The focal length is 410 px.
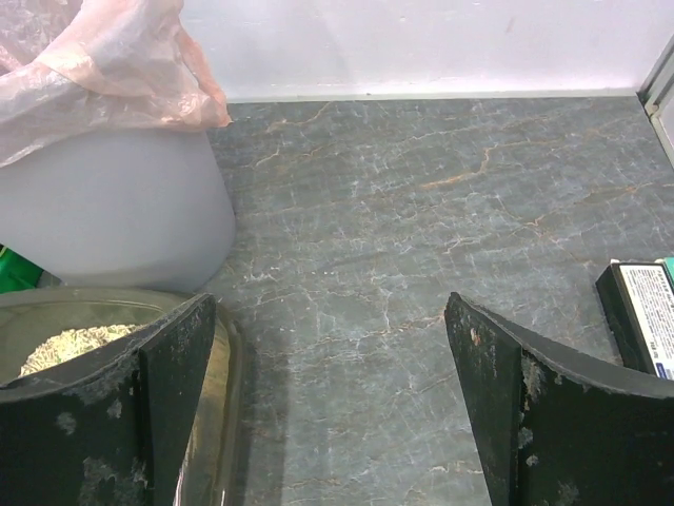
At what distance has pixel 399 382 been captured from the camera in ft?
1.250

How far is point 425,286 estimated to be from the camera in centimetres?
43.1

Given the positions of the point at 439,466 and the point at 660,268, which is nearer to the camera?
the point at 439,466

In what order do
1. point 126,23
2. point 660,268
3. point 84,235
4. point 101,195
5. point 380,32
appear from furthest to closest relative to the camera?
point 380,32 > point 660,268 > point 84,235 > point 101,195 > point 126,23

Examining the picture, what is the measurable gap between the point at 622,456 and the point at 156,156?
327 mm

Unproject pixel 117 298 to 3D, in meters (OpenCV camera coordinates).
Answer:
(-0.174, 0.036, 0.327)

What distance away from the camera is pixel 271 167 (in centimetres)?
54.5

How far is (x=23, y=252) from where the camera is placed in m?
0.347

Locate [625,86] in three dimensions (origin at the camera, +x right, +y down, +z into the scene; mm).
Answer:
(406, -233, 571)

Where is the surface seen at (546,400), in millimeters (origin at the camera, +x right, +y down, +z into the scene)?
(42, 29, 81)

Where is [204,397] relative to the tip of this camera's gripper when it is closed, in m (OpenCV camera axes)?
(-0.093, 0.088, 0.152)

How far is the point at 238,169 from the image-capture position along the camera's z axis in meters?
0.549

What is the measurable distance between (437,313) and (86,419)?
372 mm

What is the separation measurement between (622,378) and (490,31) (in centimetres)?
56.9

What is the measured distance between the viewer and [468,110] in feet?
1.863

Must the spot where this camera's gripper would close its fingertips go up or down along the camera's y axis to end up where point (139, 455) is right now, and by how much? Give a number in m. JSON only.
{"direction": "down", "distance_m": 0.027}

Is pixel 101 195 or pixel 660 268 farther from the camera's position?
pixel 660 268

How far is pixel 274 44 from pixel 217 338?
42.9 centimetres

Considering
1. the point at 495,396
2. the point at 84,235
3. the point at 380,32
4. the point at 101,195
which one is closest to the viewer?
the point at 495,396

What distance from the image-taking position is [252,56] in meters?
0.586

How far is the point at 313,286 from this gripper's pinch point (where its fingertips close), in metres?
0.296

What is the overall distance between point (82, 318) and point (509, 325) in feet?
1.379

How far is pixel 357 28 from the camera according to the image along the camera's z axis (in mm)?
543

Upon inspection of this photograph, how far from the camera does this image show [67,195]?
0.922ft

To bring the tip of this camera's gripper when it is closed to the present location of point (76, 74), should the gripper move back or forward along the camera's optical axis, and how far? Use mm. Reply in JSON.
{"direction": "forward", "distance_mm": 78}

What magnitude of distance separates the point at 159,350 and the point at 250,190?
441 mm

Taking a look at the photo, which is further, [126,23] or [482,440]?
[126,23]
